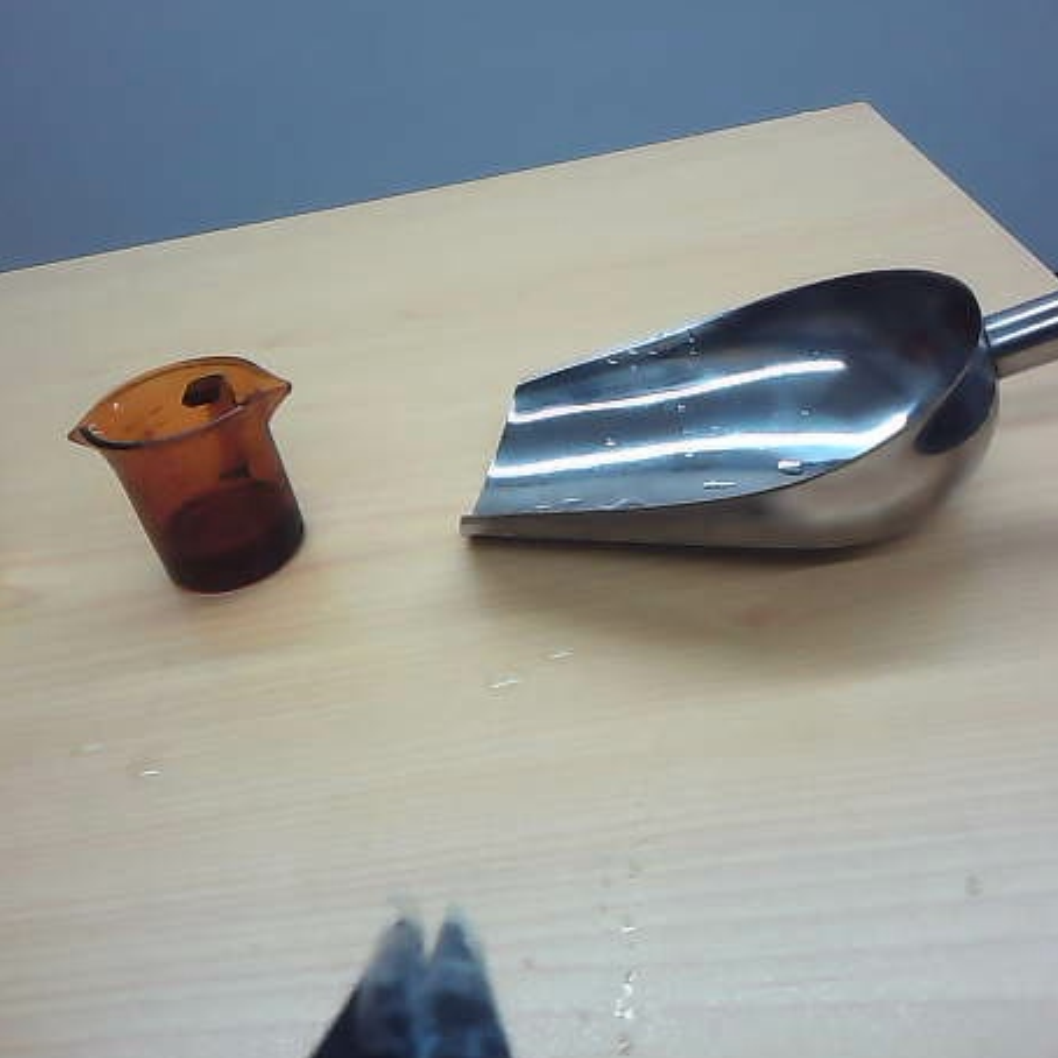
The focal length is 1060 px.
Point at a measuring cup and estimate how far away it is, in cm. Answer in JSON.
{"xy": [182, 434], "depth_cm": 32.4}
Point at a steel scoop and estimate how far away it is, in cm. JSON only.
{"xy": [814, 415], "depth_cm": 33.6}
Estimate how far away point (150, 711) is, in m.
0.32
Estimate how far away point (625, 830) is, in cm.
25.4
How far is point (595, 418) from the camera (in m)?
0.36
